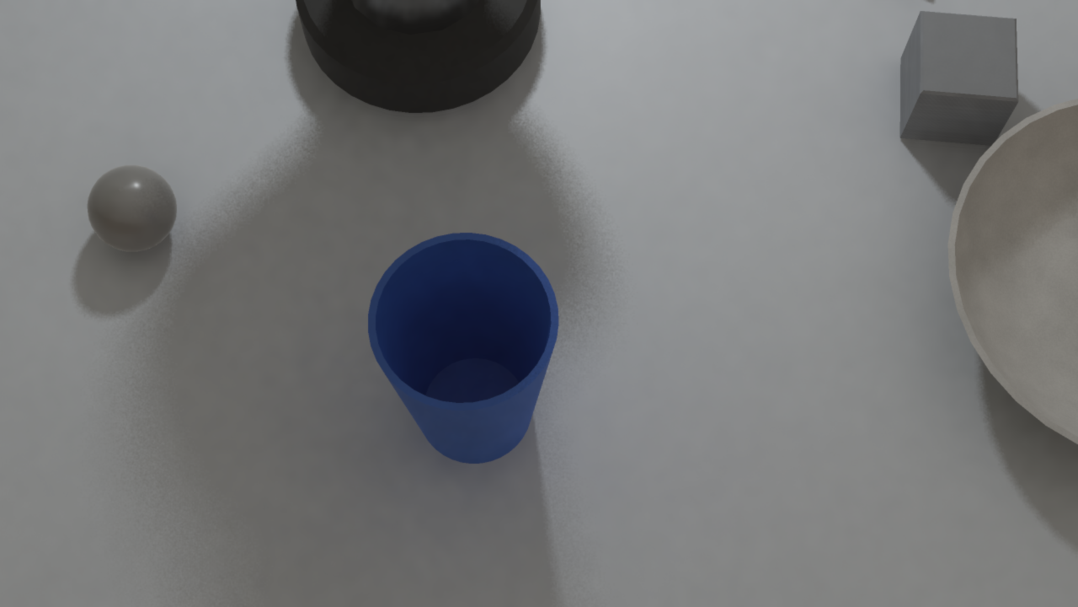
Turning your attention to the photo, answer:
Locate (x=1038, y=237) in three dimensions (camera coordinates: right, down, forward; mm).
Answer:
(233, -31, 702)

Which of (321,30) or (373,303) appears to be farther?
(321,30)

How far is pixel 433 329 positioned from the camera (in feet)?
2.109

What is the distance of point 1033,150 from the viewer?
693 millimetres

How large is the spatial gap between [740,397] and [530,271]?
0.467 feet

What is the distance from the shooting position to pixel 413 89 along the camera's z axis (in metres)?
0.708

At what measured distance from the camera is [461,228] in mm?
709

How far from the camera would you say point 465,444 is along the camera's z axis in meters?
0.624

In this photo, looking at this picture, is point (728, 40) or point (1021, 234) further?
point (728, 40)

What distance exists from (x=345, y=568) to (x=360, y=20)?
25.5 centimetres

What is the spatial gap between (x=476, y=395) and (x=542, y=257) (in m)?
0.076

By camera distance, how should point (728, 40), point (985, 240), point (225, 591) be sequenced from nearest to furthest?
point (225, 591) → point (985, 240) → point (728, 40)

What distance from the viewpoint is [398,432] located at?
0.671m

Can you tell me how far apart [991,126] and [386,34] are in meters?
0.287

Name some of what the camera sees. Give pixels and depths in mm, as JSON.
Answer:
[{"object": "block", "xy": [958, 77], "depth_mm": 688}]

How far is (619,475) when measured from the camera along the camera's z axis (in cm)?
66.4

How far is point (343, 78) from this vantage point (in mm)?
721

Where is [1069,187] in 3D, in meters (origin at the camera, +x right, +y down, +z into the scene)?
(0.248, -0.054, 0.705)
